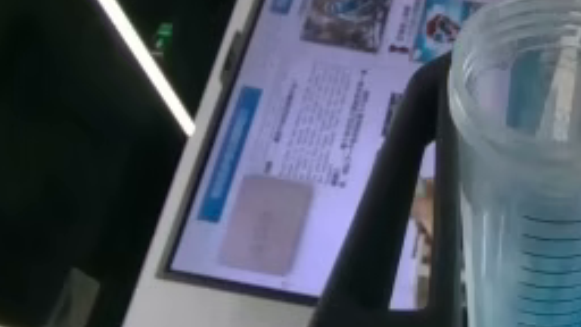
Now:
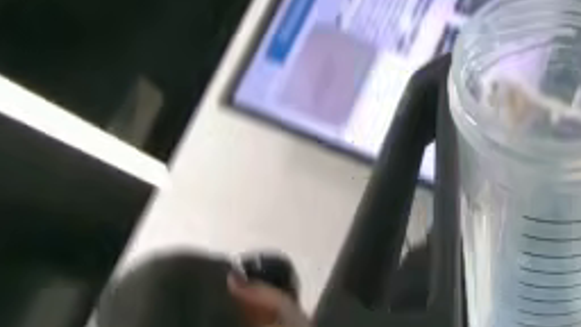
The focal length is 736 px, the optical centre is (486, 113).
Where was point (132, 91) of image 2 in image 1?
[65, 290]
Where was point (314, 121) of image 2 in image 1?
[257, 275]
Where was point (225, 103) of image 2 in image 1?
[164, 273]
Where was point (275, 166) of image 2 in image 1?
out of view
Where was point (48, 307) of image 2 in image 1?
out of view
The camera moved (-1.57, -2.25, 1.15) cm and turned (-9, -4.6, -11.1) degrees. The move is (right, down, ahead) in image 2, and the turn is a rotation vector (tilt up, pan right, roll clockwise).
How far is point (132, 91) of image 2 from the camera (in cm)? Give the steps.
Match in image 1: (65, 290)
Lens distortion: small
Without the rotation = (65, 290) rotated by (9, 4.6, 11.1) degrees = (132, 94)
Disparity in y = 94 - 91 = 3 px, too small to triangulate
Depth: about 454.7 cm
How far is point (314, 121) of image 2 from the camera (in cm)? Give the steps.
Match in image 1: (257, 275)
Lens distortion: small
Without the rotation = (257, 275) rotated by (9, 4.6, 11.1) degrees = (309, 116)
Disparity in x = 309 - 314 = -5 px, too small to triangulate
Depth: about 305.6 cm
